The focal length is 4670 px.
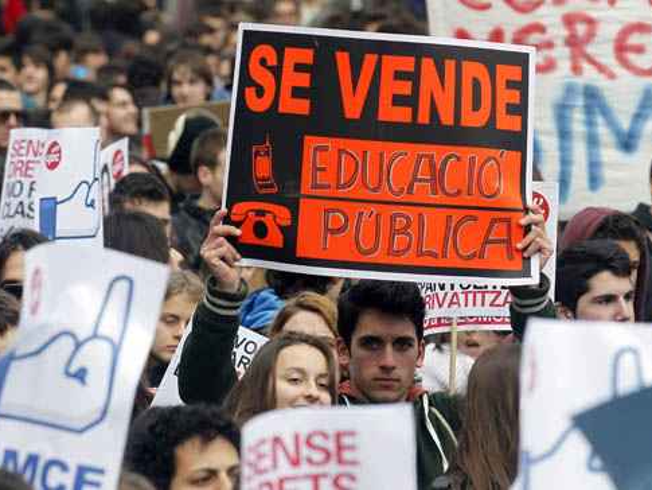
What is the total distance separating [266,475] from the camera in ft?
31.1

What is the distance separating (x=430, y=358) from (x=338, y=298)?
1.67m

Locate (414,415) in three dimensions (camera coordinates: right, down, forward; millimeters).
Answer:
(257, 492, 13514)

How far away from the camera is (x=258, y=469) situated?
31.0 feet

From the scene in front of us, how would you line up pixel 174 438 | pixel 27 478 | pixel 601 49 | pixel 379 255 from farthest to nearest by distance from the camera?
pixel 601 49, pixel 379 255, pixel 174 438, pixel 27 478

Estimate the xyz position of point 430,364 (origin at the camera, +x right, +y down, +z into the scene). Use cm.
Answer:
(39, 44, 1734)

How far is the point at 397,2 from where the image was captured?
42.1 m

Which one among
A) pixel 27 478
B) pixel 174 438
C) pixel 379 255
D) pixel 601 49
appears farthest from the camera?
pixel 601 49

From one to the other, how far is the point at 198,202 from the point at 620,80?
8.01 feet

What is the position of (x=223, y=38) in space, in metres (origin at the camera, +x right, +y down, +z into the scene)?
(-0.87, -1.77, 40.02)

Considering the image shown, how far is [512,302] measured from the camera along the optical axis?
45.5ft

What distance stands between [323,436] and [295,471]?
116 millimetres

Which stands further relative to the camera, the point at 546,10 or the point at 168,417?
the point at 546,10

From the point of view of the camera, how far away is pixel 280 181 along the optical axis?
14033 mm

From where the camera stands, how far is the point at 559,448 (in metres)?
9.37

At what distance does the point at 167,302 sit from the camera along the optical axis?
16.9m

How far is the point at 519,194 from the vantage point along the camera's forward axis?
14.0m

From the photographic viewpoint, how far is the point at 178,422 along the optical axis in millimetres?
11677

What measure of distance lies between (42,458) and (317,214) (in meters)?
4.32

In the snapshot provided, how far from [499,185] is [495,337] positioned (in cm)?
348

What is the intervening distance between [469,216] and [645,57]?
24.1 feet

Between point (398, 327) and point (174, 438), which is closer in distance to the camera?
point (174, 438)

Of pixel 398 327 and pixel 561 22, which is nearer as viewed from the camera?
pixel 398 327
